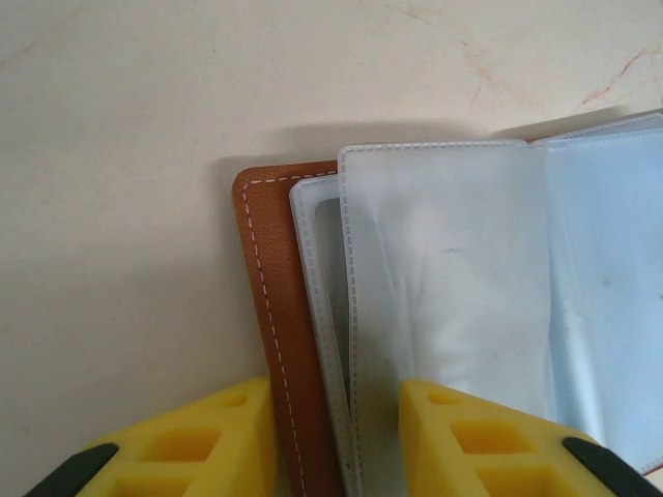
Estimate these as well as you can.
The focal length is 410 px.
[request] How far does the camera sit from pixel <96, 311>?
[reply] roughly 86 mm
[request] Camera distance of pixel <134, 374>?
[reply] roughly 88 mm
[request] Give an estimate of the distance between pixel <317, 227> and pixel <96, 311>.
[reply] roughly 51 mm
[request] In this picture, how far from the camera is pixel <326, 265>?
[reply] roughly 92 mm
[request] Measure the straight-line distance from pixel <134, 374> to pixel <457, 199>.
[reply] roughly 83 mm
